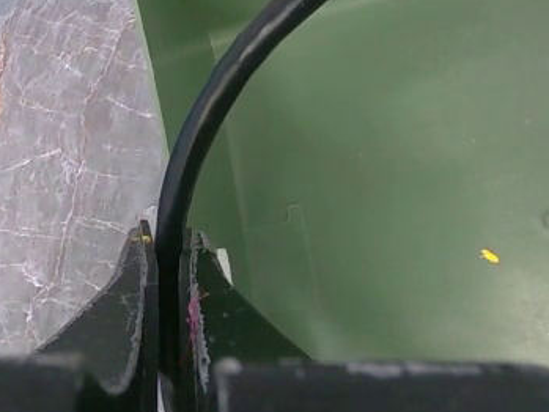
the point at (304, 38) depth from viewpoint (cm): 22
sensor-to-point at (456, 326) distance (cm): 20
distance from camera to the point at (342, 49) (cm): 22
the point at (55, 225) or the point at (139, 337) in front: point at (139, 337)
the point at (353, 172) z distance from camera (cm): 21
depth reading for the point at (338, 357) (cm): 21
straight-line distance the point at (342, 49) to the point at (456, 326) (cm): 10
